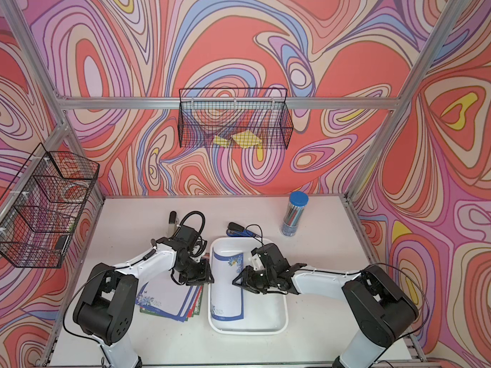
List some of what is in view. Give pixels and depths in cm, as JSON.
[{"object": "yellow sticky note large", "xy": [246, 139], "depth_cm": 92.5}, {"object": "yellow sticky note small", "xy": [224, 143], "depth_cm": 85.0}, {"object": "blue lid pen tube", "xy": [298, 200], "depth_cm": 94.9}]
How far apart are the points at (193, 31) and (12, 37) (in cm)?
51.2
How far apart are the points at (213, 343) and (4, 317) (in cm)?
59.1
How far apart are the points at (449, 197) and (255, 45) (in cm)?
72.3
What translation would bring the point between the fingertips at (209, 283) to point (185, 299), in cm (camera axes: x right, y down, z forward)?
-8.2, 6.1, 1.5
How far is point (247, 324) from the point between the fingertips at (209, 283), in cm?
18.3
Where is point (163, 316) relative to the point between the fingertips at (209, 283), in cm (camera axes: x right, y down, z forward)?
-15.1, 10.6, -2.6
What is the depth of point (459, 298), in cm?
71.0
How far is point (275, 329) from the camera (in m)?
0.846
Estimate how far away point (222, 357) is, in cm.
80.1
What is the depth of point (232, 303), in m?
0.878
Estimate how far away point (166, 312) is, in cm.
87.7
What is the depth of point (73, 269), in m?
1.034
